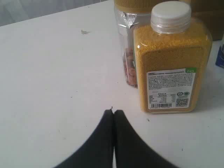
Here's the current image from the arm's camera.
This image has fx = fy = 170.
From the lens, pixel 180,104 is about 24.9 centimetres away.
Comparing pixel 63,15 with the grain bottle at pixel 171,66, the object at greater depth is pixel 63,15.
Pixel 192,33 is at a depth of 18.2 centimetres.
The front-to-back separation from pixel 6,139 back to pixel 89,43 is 18.7 centimetres.
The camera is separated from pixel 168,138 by 23.8 centimetres.
